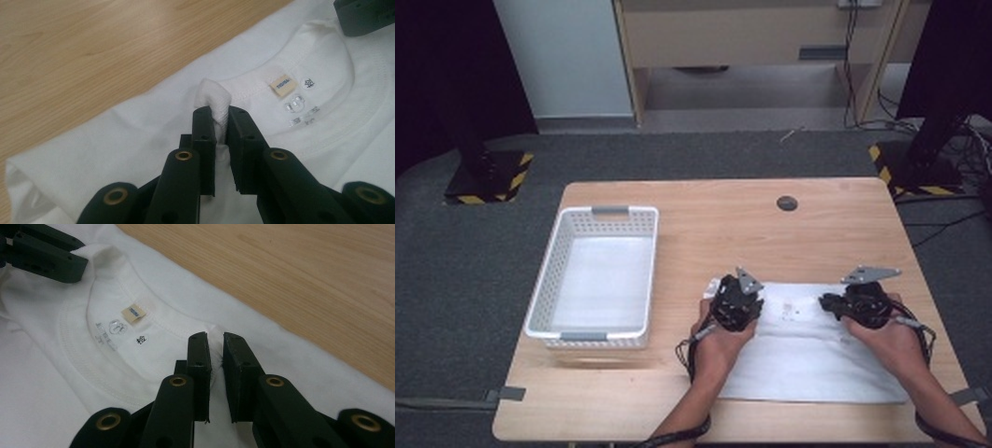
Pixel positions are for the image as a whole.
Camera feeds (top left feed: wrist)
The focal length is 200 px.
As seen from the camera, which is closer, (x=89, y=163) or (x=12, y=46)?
(x=89, y=163)

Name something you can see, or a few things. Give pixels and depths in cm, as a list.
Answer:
- small tan label [282,85]: 13.7 cm

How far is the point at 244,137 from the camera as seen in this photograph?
7.5 cm

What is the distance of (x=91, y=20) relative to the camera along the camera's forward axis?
181 mm

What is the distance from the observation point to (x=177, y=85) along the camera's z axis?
4.96 inches

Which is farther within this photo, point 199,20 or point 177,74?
point 199,20

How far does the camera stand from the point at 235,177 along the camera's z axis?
0.265 feet

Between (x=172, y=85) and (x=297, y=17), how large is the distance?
129 mm

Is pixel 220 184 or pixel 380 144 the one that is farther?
pixel 380 144

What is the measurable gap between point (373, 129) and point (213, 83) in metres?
0.105

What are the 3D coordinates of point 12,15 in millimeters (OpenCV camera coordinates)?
(-168, -87, 183)

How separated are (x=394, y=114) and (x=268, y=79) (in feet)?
0.265

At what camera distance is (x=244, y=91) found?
0.405ft

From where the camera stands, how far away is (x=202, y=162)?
0.246ft

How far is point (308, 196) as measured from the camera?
0.169 ft

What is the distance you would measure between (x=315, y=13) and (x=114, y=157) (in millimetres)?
196

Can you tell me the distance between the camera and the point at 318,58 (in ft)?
0.491

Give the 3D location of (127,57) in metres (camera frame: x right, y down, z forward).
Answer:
(-0.054, -0.043, 0.159)
